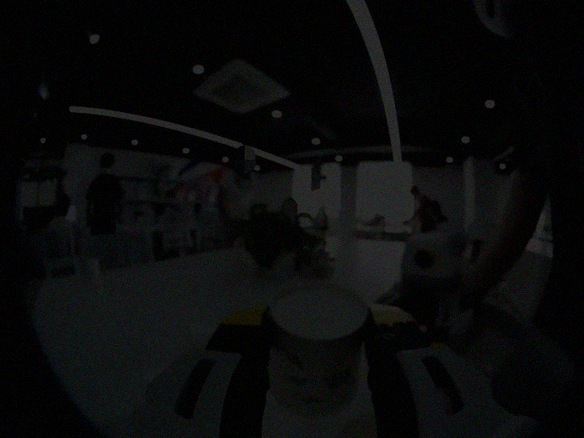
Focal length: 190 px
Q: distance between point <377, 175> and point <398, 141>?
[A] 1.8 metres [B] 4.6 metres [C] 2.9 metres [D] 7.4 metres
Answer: A
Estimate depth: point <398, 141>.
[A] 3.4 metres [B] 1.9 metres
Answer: A
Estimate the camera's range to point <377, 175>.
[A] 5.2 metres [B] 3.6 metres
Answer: A
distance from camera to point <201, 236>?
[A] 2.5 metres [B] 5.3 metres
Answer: A
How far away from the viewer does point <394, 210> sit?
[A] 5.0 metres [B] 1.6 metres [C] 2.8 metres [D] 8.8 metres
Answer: A
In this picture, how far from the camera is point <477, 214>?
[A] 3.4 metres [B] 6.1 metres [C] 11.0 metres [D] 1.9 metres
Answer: A
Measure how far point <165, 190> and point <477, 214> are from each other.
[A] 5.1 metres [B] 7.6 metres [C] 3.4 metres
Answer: B
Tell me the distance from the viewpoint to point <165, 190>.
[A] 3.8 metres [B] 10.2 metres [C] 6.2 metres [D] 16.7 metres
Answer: A
